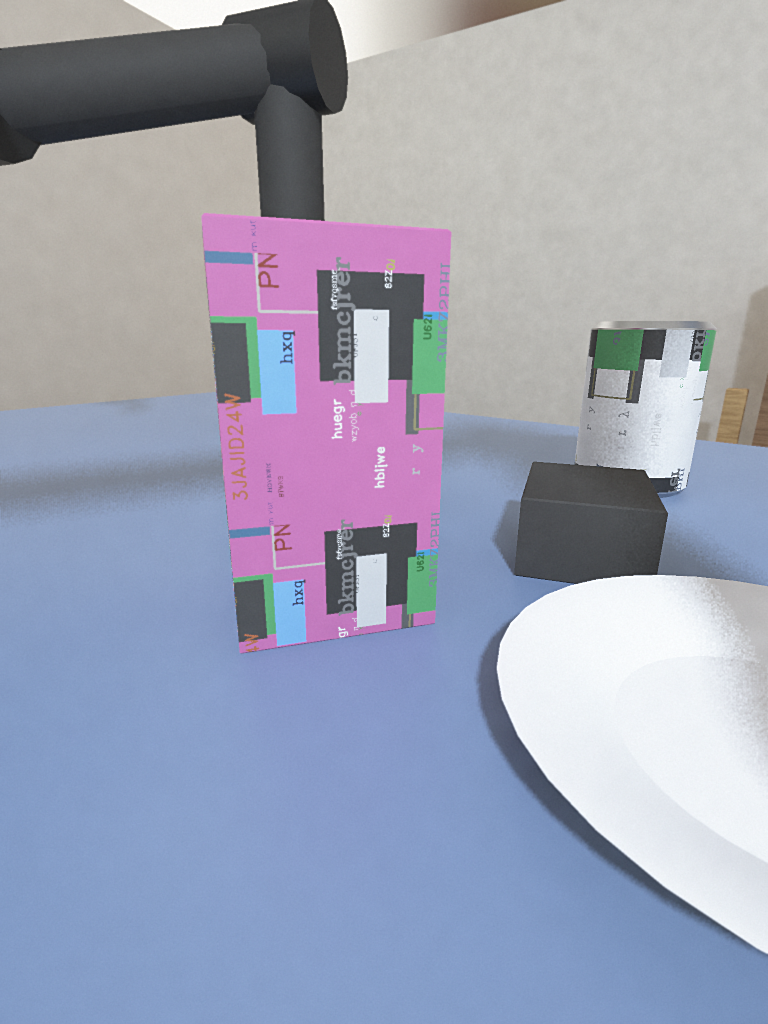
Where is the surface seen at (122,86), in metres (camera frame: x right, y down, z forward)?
(-0.213, -0.346, 0.441)

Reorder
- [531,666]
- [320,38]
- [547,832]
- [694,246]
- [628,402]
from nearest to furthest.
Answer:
[547,832] < [531,666] < [628,402] < [320,38] < [694,246]

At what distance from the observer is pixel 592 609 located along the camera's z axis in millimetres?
182

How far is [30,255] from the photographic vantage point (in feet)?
9.28

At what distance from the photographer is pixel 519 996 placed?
0.09m

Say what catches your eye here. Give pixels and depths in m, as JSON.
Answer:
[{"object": "box", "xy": [588, 523], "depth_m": 0.223}]

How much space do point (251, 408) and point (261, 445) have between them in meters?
0.01

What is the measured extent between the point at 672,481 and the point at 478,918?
31.7 centimetres

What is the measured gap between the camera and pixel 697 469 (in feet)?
1.42

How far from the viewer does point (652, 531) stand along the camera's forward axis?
216 millimetres

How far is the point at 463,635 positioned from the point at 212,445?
38.5 cm

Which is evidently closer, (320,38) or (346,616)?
(346,616)

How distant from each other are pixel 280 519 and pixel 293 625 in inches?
1.50

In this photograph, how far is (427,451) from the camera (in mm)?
178

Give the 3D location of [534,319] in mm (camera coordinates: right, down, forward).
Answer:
(976, -1249, 3511)

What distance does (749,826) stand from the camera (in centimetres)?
11.4

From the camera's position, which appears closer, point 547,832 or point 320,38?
point 547,832

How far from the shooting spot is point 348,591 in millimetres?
185
